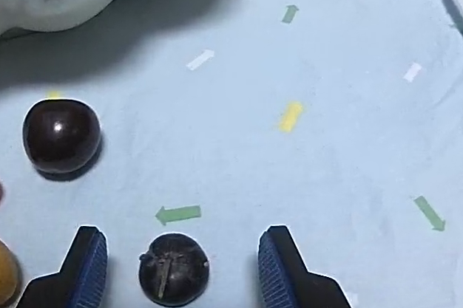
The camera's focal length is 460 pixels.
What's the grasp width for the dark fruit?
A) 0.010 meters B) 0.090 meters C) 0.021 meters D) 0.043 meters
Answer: C
